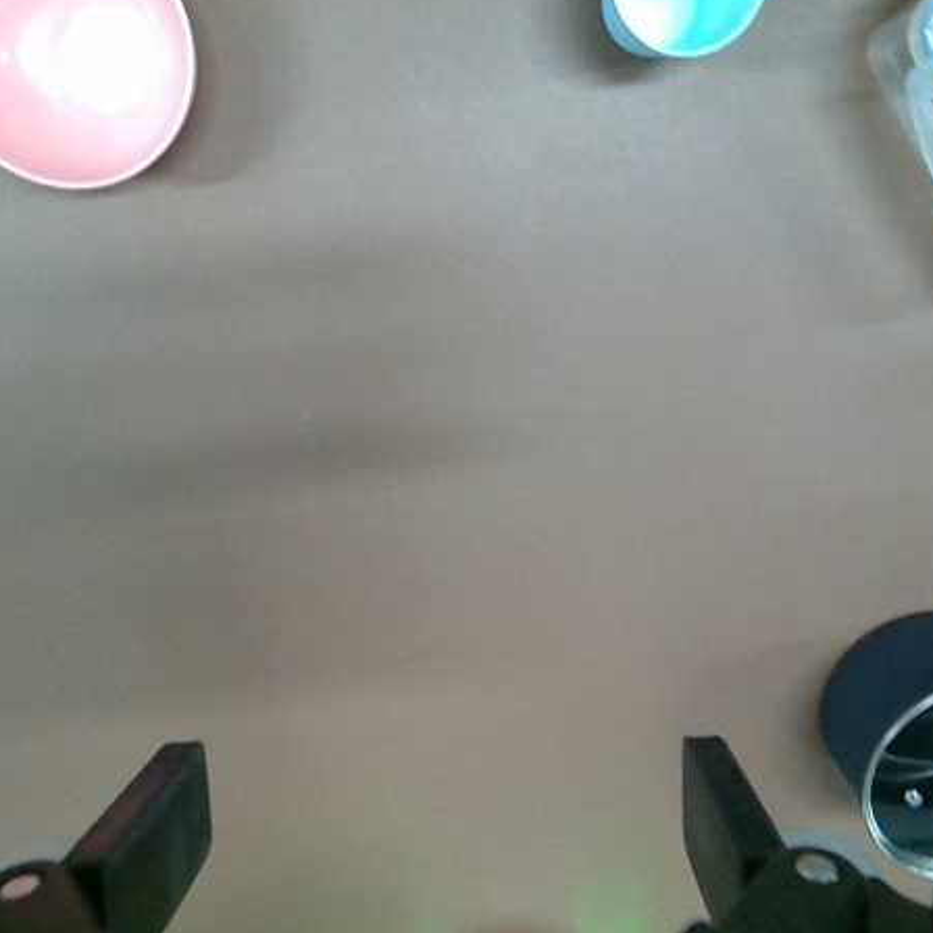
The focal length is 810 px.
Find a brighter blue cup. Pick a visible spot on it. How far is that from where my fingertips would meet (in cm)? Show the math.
Where the fingertips would meet: pixel (449, 748), depth ≈ 16.4 cm
Brighter blue cup: pixel (671, 3), depth ≈ 45.6 cm
Ahead = object depth - fingertip depth = 45.6 - 16.4 = 29.2 cm
Right of the fingertips ≈ 10.7 cm
Down from the fingertips ≈ -31.7 cm
Distance = sqrt(ahead^2 + right^2 + down^2) = sqrt(29.2^2 + 10.7^2 + (-31.7)^2) = 44.4 cm
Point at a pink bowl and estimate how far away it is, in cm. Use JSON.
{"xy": [55, 55], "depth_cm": 43.5}
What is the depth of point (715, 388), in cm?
53.1
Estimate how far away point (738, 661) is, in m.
0.600
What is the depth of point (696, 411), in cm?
53.5
